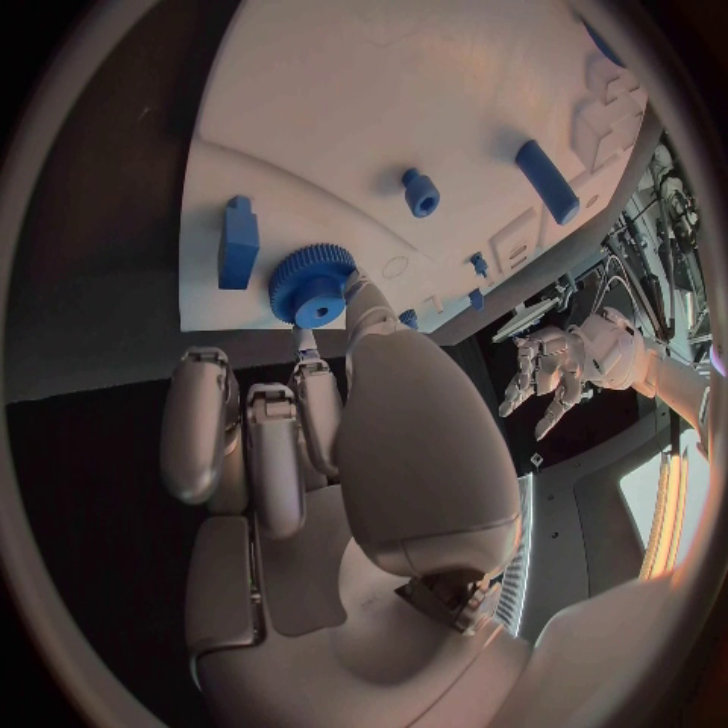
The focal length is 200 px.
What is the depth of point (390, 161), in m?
0.065
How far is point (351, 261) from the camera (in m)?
0.121
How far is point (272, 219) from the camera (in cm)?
8.1
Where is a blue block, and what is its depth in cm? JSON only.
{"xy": [238, 244], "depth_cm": 5.9}
